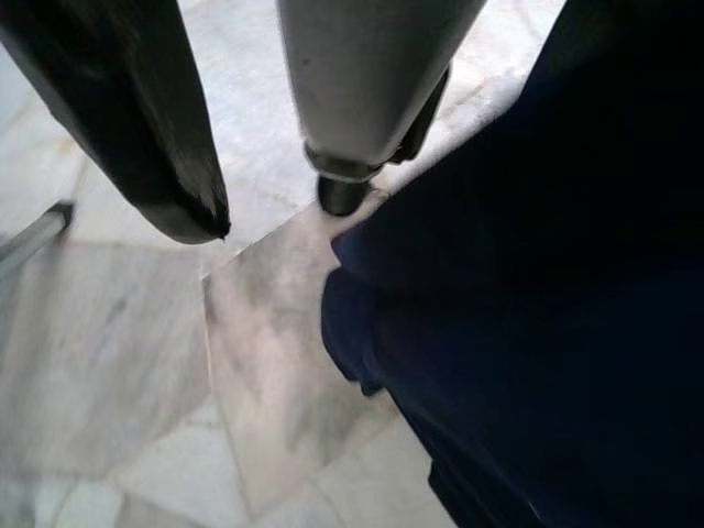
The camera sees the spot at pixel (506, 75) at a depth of sixty-three centimetres.
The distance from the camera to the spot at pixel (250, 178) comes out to sixty centimetres.
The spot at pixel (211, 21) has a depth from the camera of sixty-one centimetres.
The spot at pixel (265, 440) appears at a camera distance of fifty-seven centimetres.
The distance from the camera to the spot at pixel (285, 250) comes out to fifty-nine centimetres.
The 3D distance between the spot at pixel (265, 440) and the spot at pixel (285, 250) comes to twenty-five centimetres.
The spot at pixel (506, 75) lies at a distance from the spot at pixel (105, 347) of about sixty-seven centimetres.
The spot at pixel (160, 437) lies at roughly fifty-seven centimetres from the camera.
